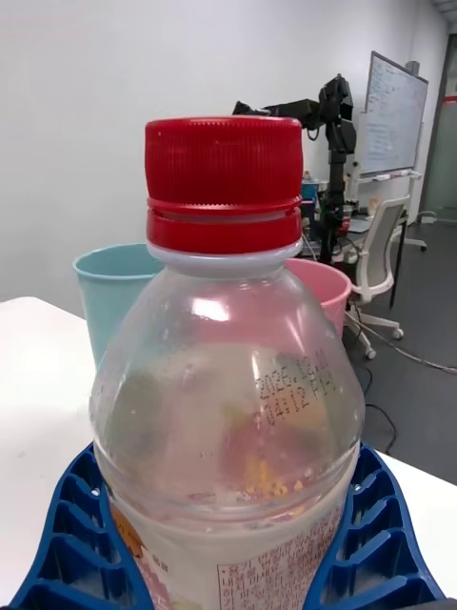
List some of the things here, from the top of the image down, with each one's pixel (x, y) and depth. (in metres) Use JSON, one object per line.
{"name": "whiteboard", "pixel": [395, 97], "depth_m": 3.337}
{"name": "white office chair", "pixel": [373, 271], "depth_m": 2.240}
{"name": "light blue cup", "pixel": [110, 278], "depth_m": 0.388}
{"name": "pink cup", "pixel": [332, 289], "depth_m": 0.393}

